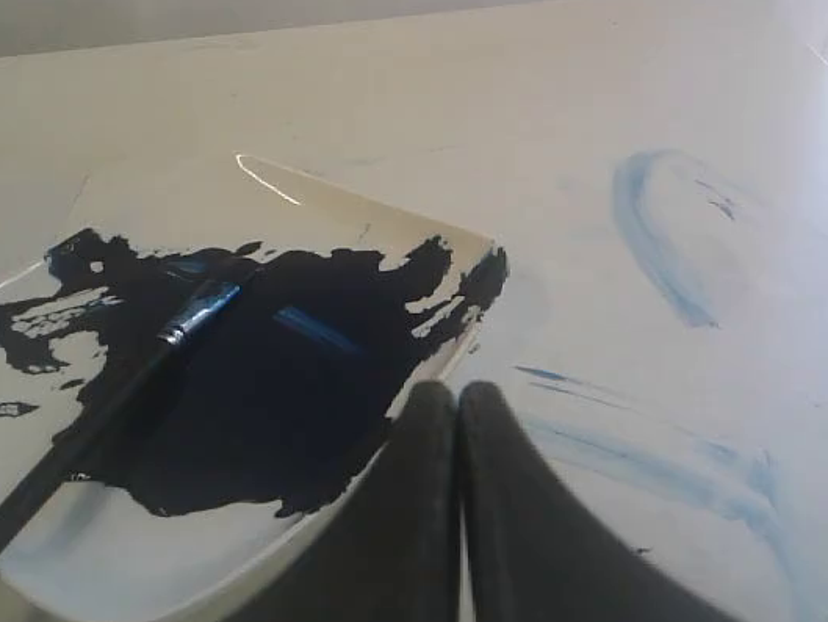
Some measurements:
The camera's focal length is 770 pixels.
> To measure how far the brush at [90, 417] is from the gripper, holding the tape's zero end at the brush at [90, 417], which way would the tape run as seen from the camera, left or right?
Right
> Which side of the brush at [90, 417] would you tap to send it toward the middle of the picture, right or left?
Left
